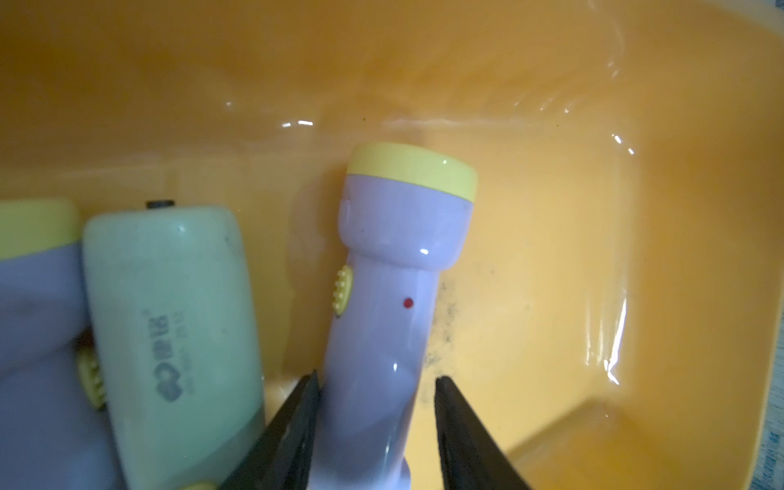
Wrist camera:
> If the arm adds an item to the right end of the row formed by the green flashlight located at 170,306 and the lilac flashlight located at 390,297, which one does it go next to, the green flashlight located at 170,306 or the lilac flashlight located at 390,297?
the lilac flashlight
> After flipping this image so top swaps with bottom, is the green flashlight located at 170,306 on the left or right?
left
